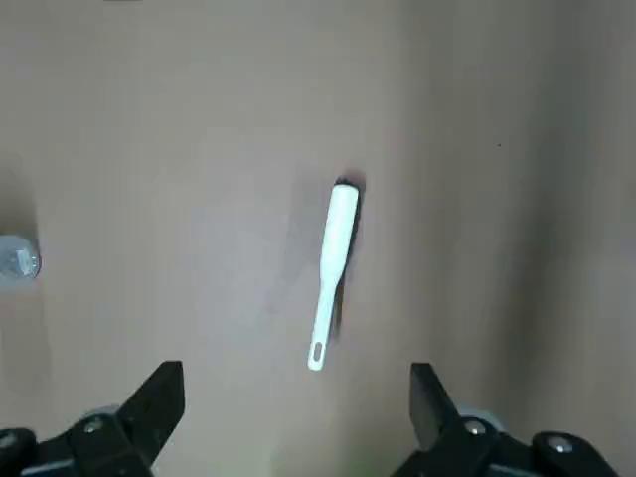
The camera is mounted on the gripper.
Q1. Which of the spot at (594,417) and the spot at (474,73) is the camera farther from?
A1. the spot at (594,417)

Q2. 40 centimetres — is the spot at (291,298) closer than that to the camera? Write 1 for yes and 0 for no.
A2. 0

Q3. Where along the depth axis is the spot at (244,343), counting from the camera (cm)?
A3. 66.1 centimetres

Q4. Give the depth of the spot at (457,370) relative to the camera. Give it in cm.
A4. 64.9 centimetres

Q5. Tell me the distance from the viewpoint to the spot at (312,101). Give it in cm.
A5. 58.5 centimetres

Q6. What's the camera's distance to the spot at (11,244) (cm)?
A6. 63.0 centimetres

Q7. Estimate, in the real 3D scene, the distance from the spot at (312,101) to the spot at (594,417). Give it in cm.
A7. 70.5 centimetres

